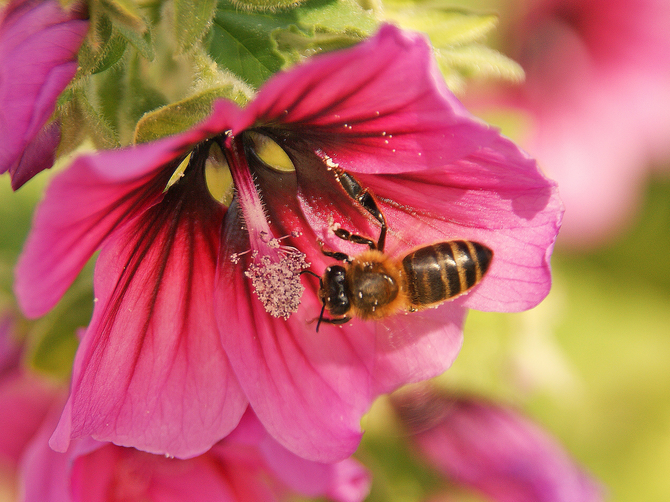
> The spot at pixel (483, 369) vs the honey bee at (395, 275): is the first one farther from the camera? Yes or no?
Yes.
> What depth does the camera see the pink flower at (261, 319) at? Roughly is fine. Spell it out.
Eight centimetres.
> the depth at the pink petal with ruffled edge at (156, 335)? Roughly is fine. Spell it out.
Seven centimetres.
> Checking: how far is the spot at pixel (471, 266) from my camera right now? Roughly is fine. Spell it out.
Seven centimetres.
> From this vantage point, how far off is the spot at pixel (190, 23)? Roughly is fine. Spell it out.
Seven centimetres.
> What's the straight distance from the pink flower at (261, 319) over to the spot at pixel (483, 369)? Roughly is fine. Spell it out.
Four centimetres.
> What's the range from the camera to the spot at pixel (445, 279)? Roughly is fine. Spell it out.
Seven centimetres.
> The pink petal with ruffled edge at (156, 335) to the honey bee at (395, 275), how far? Roughly is fine. Spell it out.
Two centimetres.
